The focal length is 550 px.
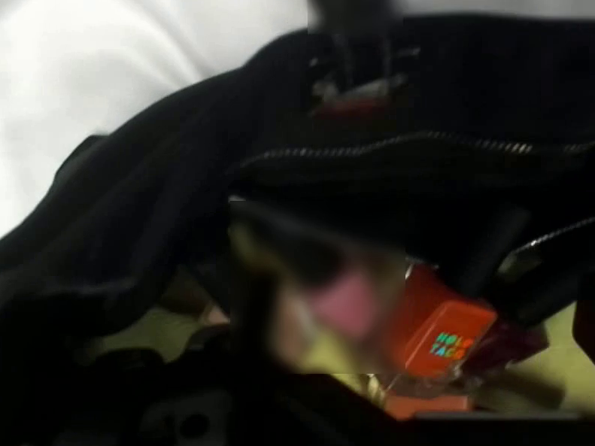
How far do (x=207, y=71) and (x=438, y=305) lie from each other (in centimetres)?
13.5

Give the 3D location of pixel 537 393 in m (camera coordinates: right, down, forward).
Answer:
(0.096, 0.068, 0.217)

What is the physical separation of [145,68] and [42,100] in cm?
5.3

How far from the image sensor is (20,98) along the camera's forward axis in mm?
256

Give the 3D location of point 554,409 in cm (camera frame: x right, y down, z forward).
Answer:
(10.3, 7.5, 21.7)

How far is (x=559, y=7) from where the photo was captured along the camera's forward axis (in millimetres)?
203

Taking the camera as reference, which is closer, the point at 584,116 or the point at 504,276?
the point at 584,116

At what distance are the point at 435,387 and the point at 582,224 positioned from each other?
0.083 metres

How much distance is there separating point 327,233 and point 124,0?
0.140 meters

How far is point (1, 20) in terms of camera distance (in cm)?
24.4

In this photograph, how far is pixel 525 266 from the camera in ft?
0.668

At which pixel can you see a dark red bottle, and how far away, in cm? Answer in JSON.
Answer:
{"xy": [512, 341], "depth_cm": 19.9}

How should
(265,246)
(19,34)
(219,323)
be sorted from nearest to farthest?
(265,246)
(219,323)
(19,34)

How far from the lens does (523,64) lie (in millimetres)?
128

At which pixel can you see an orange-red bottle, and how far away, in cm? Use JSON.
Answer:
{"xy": [448, 337], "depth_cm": 19.3}

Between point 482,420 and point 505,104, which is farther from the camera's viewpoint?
point 505,104

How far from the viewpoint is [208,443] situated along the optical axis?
0.386 ft

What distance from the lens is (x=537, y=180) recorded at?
163mm

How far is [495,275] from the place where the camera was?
20.5 cm
